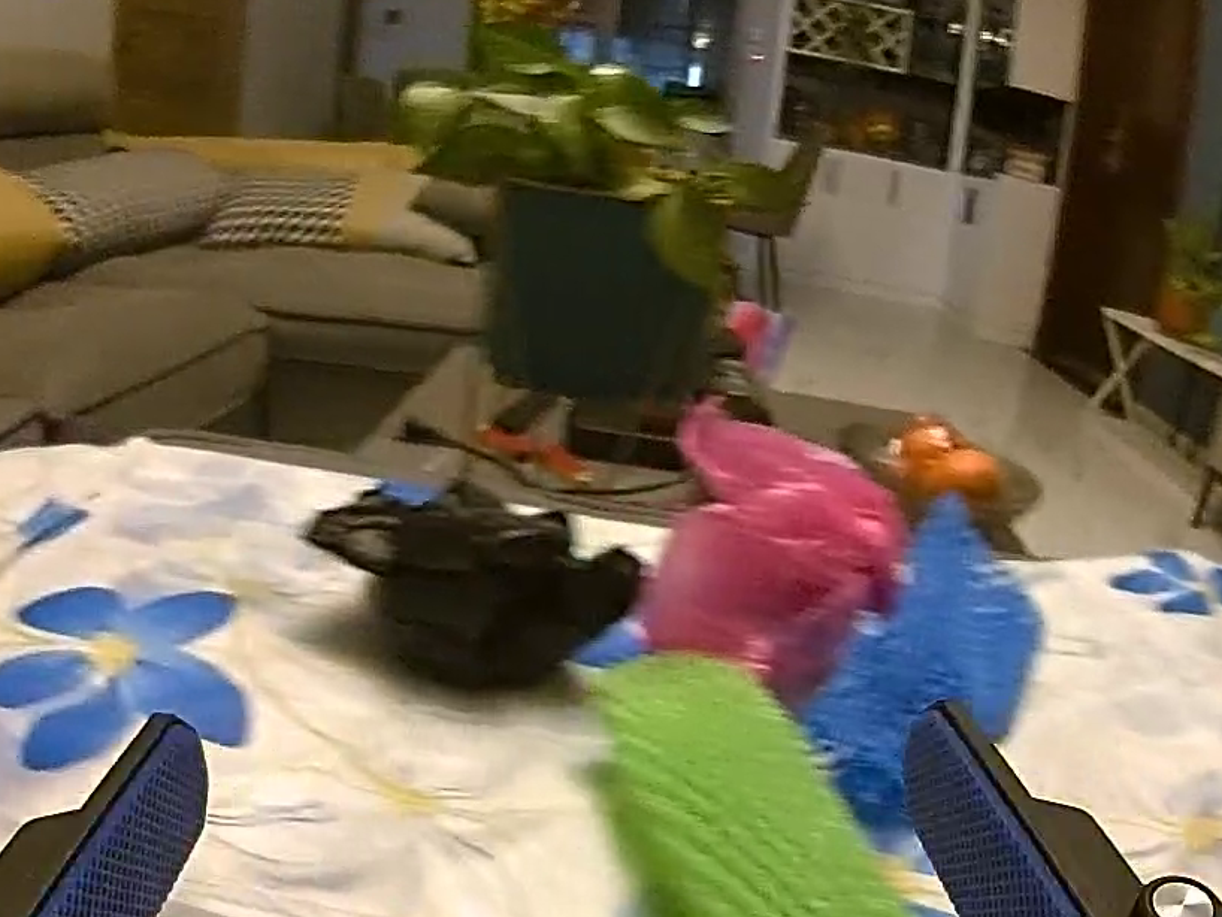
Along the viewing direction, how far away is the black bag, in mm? roughly 293 mm
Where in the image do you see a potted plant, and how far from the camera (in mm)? (598, 244), 608 mm
